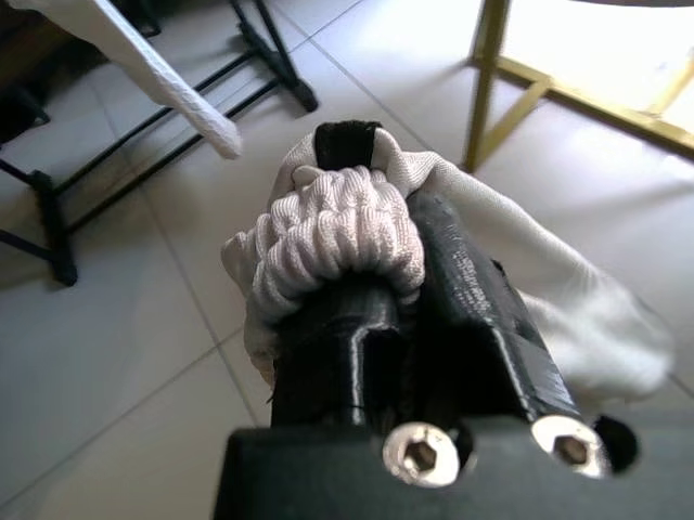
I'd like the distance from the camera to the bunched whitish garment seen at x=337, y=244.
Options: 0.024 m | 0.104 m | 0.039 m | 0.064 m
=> 0.064 m
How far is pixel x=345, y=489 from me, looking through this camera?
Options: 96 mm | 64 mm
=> 64 mm
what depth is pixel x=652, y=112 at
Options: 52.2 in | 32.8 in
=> 32.8 in
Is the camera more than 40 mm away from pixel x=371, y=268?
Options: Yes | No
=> Yes
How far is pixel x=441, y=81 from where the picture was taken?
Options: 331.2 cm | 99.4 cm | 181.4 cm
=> 99.4 cm
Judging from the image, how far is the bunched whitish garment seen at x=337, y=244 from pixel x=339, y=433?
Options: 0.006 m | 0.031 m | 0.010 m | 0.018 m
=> 0.031 m
